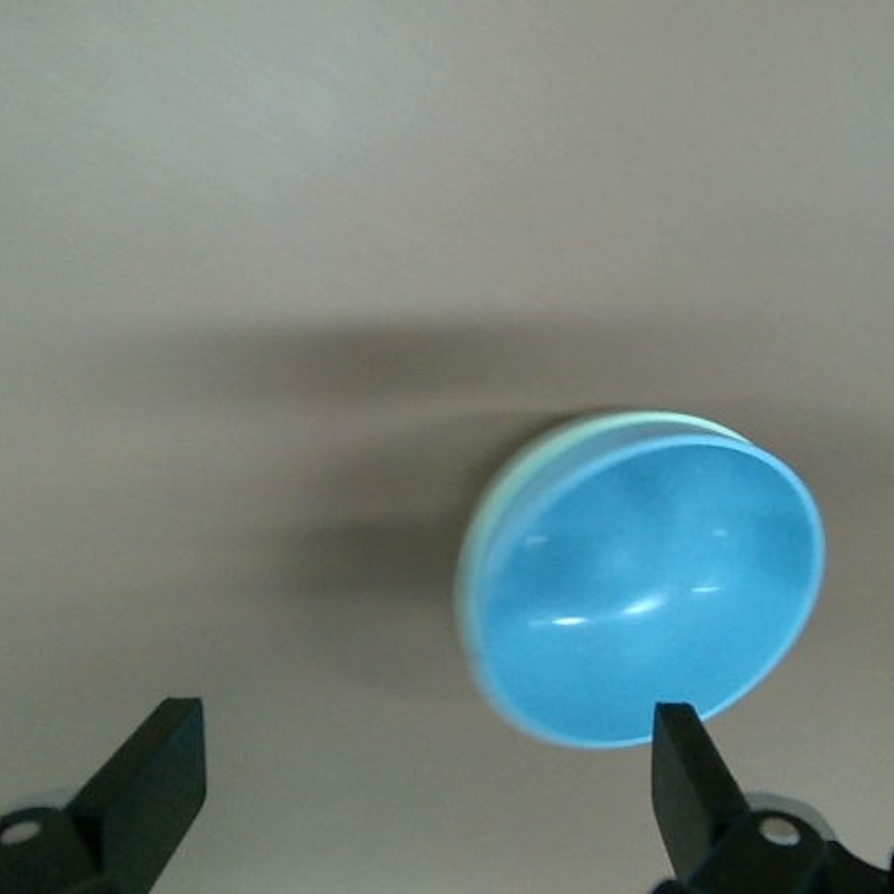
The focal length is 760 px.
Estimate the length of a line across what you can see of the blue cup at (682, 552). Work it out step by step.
Actual span ≈ 14.2 cm
Opposite edges: (462, 640), (814, 501)
Span in pixels = √((814 - 462)² + (640 - 501)²) = 378 px
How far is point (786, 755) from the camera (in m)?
0.395
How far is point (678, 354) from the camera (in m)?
0.322
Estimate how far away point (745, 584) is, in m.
0.318
